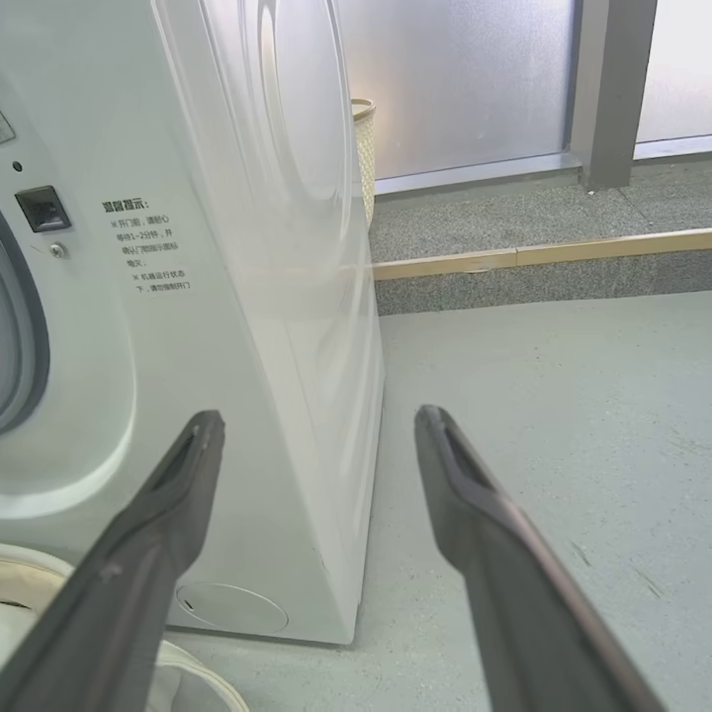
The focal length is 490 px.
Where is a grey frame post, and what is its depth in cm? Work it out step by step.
Position in the image: (609, 149)
Edge pixels: (575, 90), (642, 96)
Apparent size = √((642 - 575)² + (96 - 90)²) = 67 px
Real size ≈ 12.0 cm
Depth = focal length · real size / apparent size = 490 · 12.0 / 67 = 87.8 cm
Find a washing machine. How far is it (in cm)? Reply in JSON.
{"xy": [86, 149], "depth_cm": 20.5}
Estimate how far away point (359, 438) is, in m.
0.534
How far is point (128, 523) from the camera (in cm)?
7.7
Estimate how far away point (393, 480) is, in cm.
65.1
